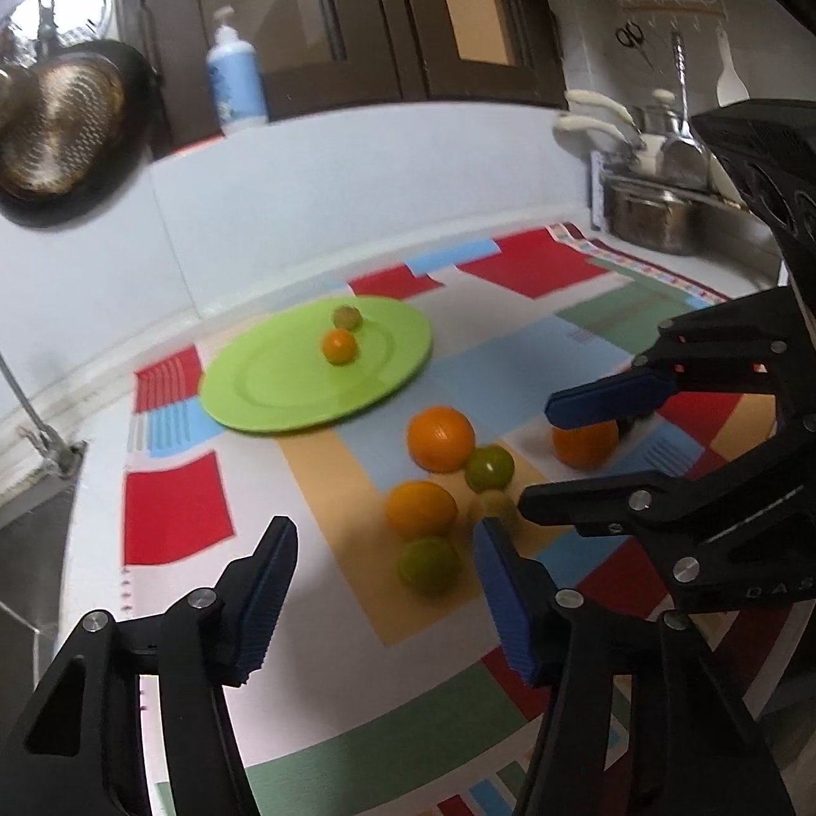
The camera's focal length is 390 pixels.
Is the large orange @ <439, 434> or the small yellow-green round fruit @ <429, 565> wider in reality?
The large orange.
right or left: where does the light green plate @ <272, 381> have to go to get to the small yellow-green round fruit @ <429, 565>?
Right.
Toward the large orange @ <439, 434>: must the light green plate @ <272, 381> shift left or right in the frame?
Right.
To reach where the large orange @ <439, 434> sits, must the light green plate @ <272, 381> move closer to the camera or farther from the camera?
Closer.
